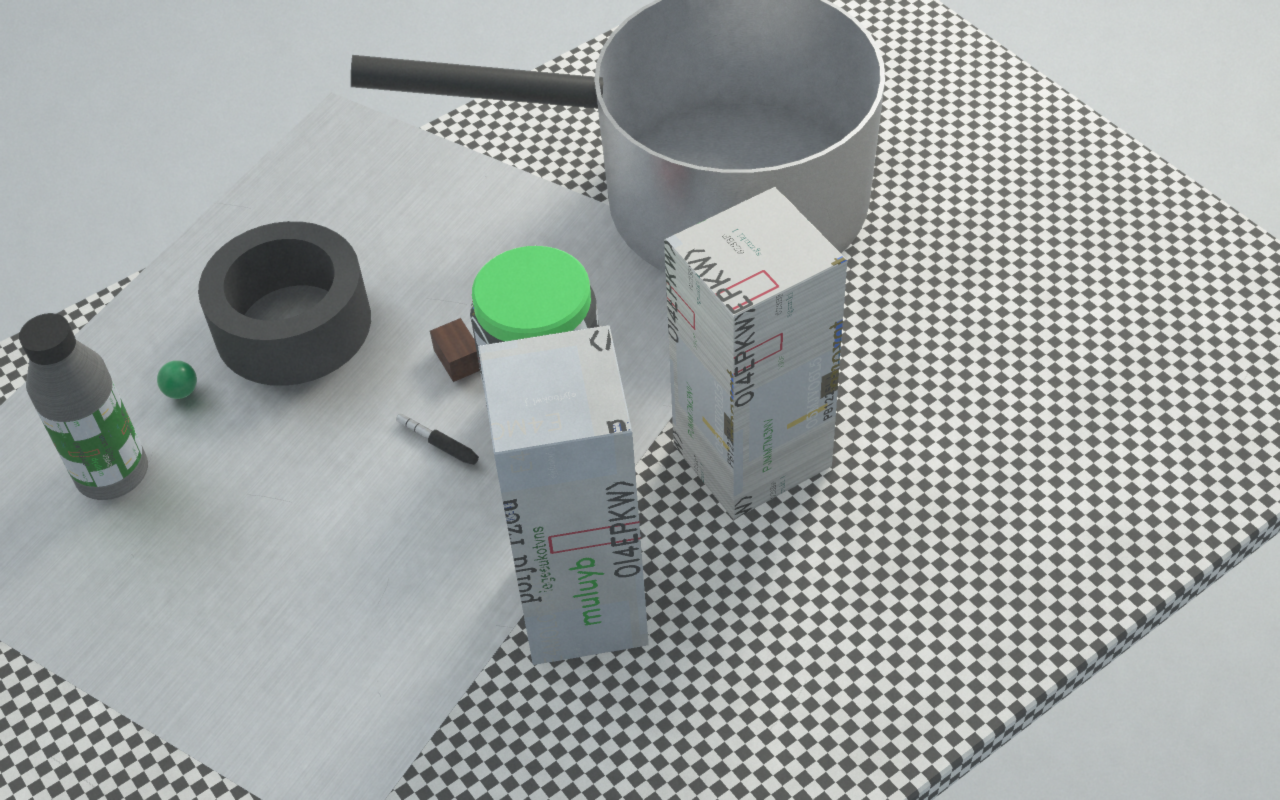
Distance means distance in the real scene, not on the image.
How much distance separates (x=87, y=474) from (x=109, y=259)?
45.53 inches

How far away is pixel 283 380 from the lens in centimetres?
115.5

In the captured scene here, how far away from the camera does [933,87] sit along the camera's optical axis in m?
1.322

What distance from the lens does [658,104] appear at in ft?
4.226

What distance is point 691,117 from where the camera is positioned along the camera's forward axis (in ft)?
4.283

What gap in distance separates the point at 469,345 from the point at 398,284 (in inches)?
3.91

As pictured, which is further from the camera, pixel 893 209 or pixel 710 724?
pixel 893 209

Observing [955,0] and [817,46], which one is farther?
[955,0]

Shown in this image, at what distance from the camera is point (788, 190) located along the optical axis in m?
1.126

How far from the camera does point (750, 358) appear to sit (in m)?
0.959

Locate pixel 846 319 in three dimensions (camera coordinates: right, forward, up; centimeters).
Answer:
(14.3, 117.6, 5.6)

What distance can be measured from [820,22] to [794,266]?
1.147 ft

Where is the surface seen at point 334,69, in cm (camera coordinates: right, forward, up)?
(-43.0, 238.4, 46.6)

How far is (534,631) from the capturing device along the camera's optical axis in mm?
984

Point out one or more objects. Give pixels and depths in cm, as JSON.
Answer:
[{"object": "plug", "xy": [440, 440], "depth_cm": 111.2}, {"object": "block", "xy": [455, 349], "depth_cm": 114.6}]

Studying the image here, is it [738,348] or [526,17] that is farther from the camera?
[526,17]

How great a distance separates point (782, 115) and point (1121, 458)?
15.29 inches

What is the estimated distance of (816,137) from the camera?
4.217ft
